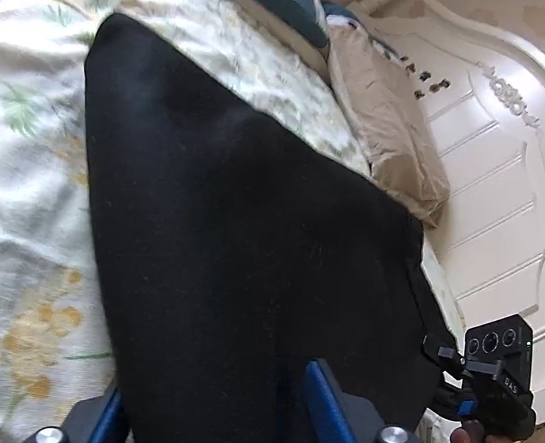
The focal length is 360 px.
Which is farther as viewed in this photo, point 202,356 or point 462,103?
point 462,103

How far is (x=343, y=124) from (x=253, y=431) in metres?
0.663

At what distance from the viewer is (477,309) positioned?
751mm

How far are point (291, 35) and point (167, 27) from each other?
0.501 meters

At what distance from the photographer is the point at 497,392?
22.4cm

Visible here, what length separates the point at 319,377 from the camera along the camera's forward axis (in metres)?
0.106

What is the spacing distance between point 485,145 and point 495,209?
19.1 centimetres

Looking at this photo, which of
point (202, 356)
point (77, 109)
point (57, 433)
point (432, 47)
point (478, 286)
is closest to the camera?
point (57, 433)

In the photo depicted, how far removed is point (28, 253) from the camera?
10.4cm

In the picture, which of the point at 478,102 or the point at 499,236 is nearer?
the point at 499,236

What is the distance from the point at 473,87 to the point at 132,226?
1.137m

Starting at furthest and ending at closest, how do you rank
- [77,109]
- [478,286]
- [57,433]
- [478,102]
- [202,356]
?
[478,102], [478,286], [77,109], [202,356], [57,433]

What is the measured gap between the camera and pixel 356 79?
2.470 feet

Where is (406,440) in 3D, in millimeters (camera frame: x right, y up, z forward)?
(34, -50, 69)

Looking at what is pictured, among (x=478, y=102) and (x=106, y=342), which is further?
(x=478, y=102)

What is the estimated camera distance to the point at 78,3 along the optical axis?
211 mm

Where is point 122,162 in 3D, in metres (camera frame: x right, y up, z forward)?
(-0.060, 0.025, 0.135)

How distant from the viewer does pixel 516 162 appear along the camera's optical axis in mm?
791

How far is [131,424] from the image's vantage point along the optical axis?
0.088 m

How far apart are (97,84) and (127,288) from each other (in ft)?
0.357

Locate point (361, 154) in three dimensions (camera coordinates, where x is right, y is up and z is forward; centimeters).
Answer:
(17.2, 13.1, 67.2)

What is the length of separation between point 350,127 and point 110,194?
2.189ft

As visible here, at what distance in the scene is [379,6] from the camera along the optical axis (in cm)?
129.8
